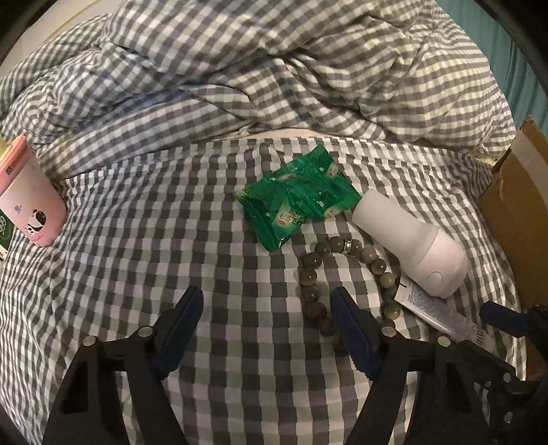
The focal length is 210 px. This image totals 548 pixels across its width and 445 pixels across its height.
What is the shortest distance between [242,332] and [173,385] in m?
0.056

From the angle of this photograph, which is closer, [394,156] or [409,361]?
[409,361]

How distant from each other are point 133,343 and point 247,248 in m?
0.099

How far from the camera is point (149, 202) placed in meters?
0.172

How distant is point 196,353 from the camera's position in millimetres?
105

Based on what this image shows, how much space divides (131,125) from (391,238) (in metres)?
0.276

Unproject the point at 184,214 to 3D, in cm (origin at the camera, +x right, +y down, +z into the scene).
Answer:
(-6.7, -1.7, 16.4)

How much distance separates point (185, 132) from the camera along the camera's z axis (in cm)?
20.7

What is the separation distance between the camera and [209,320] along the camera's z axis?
117 mm

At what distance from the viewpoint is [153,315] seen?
4.64 inches

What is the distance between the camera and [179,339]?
75 millimetres

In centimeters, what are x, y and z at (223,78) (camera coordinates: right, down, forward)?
(-4.5, -16.8, 17.8)

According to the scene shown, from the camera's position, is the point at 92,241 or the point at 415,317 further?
the point at 92,241

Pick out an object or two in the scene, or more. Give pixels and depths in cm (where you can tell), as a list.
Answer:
- gingham bed sheet (171,218): 16.1 cm
- snack packet (295,199): 14.0 cm
- bead bracelet (309,273)

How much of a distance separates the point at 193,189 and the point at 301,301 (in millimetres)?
131

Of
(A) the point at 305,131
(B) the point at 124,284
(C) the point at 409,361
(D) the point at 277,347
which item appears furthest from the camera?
(A) the point at 305,131

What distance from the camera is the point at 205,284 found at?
5.16 inches

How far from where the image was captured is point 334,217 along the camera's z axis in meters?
0.158
